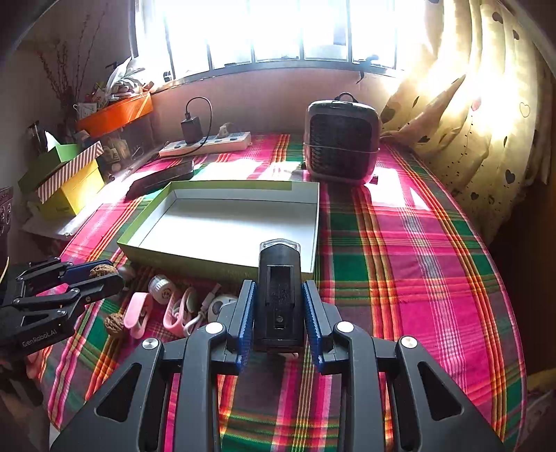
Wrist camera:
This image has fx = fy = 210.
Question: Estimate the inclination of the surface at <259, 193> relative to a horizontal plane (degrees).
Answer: 85

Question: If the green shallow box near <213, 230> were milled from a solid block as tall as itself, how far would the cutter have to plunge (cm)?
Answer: 3

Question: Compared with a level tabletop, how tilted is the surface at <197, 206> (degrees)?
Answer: 2

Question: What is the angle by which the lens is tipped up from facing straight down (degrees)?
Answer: 49

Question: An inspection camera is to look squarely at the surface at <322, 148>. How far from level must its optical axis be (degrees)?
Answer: 4

